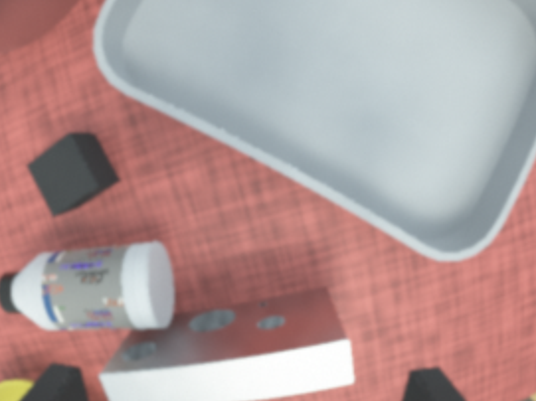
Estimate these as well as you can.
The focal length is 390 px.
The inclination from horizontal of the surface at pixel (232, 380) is 0°.
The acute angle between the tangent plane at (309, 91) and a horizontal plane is 0°.
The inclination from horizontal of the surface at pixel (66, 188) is 0°.
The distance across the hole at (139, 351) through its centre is 0.021 m.
